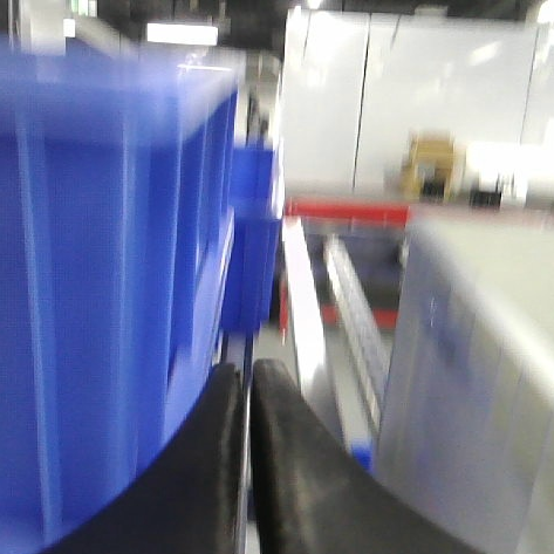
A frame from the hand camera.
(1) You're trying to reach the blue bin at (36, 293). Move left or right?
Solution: Left.
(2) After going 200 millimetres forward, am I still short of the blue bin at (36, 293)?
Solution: No.
